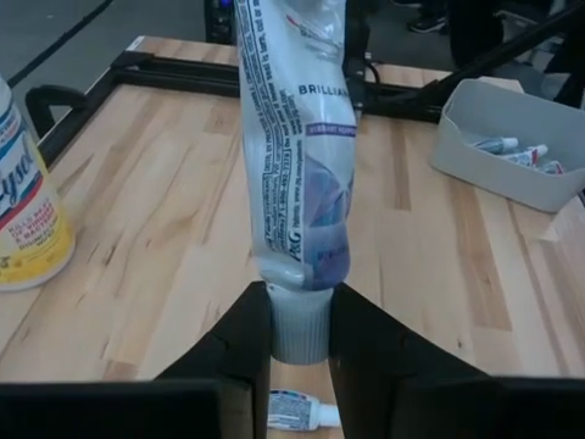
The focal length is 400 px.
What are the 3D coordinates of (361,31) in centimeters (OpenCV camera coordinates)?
(9.9, -27.4, 58.3)

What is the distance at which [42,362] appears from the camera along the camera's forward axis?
1.128 ft

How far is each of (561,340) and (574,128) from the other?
1.066ft

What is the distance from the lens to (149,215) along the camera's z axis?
0.480 metres

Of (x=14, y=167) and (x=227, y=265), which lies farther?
(x=227, y=265)

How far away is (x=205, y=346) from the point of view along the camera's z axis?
6.7cm

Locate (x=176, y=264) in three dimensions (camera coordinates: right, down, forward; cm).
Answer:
(-13.2, 5.0, 43.5)

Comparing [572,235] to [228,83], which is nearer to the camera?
[572,235]

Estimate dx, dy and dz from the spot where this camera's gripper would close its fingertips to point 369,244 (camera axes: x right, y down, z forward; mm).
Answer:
(90, 10, 374)

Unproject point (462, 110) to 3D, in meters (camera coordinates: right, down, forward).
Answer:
(0.262, -0.170, 0.633)

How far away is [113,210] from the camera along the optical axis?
48.1cm

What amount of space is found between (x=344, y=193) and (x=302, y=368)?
0.316m

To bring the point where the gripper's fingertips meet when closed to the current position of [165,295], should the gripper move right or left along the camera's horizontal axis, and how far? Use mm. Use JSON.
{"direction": "left", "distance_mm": 137}

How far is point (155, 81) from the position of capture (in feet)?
2.251

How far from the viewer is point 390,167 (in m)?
0.590

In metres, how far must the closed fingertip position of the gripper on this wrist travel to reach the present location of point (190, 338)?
0.301

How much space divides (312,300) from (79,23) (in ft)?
10.909

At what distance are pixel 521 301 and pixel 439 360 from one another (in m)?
0.449

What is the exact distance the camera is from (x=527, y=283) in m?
0.466

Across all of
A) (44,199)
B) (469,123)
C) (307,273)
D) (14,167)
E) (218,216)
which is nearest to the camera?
(307,273)

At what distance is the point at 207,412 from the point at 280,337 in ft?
0.205

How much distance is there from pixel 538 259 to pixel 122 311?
1.579 ft

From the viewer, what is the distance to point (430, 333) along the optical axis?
0.410 meters

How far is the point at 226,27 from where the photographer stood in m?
2.429

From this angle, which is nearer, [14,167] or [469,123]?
[14,167]

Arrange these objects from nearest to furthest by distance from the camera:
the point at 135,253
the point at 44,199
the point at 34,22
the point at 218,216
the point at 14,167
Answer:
1. the point at 14,167
2. the point at 44,199
3. the point at 135,253
4. the point at 218,216
5. the point at 34,22

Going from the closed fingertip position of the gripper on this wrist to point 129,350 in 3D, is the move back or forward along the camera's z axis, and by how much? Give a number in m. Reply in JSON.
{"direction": "forward", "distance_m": 0.253}
